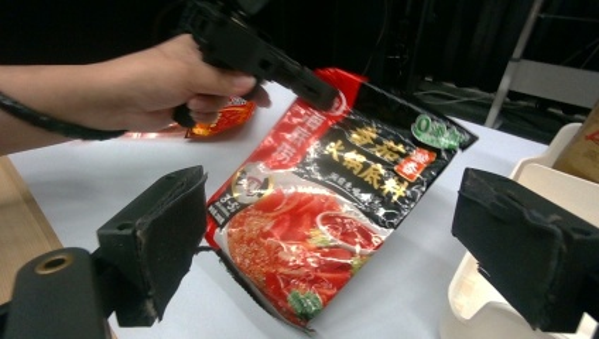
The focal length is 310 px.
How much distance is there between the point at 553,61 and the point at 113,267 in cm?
207.2

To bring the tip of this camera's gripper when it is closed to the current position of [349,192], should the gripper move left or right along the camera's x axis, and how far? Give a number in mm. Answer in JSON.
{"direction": "right", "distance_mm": 30}

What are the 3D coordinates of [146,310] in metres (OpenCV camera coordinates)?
(-0.034, 0.031, 0.068)

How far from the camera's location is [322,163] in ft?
0.834

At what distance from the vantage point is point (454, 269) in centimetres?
26.3

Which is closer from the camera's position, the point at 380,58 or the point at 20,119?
the point at 20,119

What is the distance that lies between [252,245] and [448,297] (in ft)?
0.447

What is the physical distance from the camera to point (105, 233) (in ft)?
0.200

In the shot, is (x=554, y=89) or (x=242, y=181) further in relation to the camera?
(x=554, y=89)

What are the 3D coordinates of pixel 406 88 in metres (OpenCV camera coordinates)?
(0.616, -0.464, 1.760)

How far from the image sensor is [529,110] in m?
1.835

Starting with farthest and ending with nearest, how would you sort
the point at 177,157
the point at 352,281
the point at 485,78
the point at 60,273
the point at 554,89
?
the point at 485,78, the point at 554,89, the point at 177,157, the point at 352,281, the point at 60,273

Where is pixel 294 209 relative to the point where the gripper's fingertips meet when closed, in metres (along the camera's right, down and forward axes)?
(-0.012, 0.025, 0.127)

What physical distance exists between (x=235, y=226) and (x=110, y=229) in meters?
0.185

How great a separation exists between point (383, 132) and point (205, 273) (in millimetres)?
193

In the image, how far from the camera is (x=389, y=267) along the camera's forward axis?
0.872 ft

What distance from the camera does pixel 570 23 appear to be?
1.443 metres

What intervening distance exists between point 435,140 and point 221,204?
17.9cm

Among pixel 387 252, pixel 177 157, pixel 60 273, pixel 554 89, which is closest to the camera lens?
pixel 60 273

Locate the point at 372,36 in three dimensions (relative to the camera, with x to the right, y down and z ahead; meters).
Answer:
(0.363, -0.659, 1.515)

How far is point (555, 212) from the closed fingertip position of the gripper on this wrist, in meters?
0.066

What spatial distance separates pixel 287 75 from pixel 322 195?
0.341ft

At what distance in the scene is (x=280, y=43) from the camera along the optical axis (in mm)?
1606

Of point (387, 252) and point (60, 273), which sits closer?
point (60, 273)

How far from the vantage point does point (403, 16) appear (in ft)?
6.237

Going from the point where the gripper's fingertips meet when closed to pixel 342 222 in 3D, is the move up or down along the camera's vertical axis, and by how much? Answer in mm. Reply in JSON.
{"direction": "down", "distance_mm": 33}

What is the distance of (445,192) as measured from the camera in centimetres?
34.1
